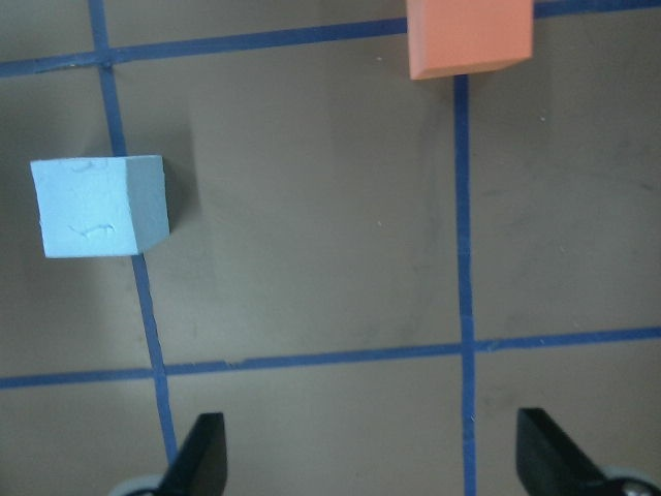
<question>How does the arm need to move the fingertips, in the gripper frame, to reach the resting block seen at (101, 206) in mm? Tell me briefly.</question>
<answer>That's 153 mm to the left, 68 mm up and 140 mm forward.</answer>
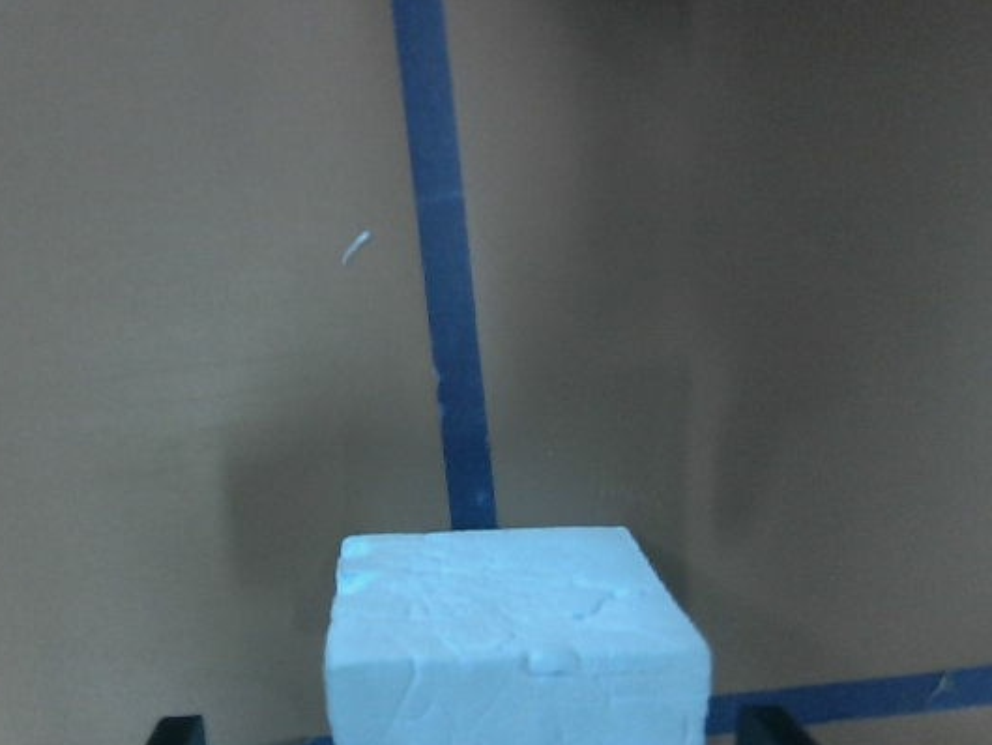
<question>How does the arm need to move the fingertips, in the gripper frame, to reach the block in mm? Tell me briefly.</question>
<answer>That's 6 mm to the right, 22 mm up and 25 mm back.</answer>
